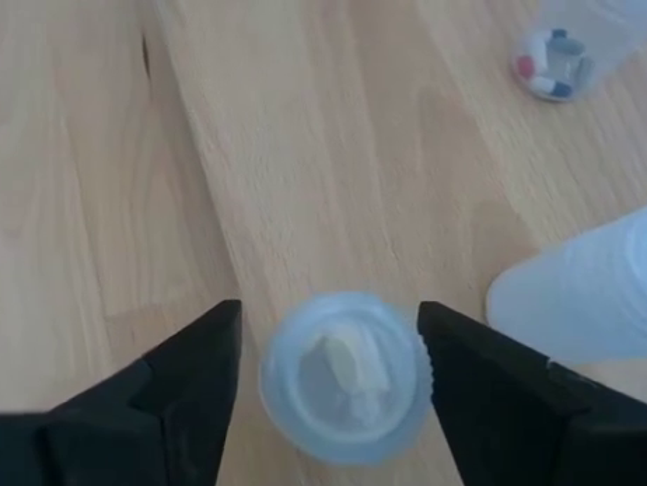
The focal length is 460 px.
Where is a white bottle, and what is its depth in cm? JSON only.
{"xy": [623, 294], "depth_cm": 9.9}
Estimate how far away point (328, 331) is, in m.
0.10
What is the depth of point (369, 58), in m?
0.18
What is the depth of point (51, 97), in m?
0.22
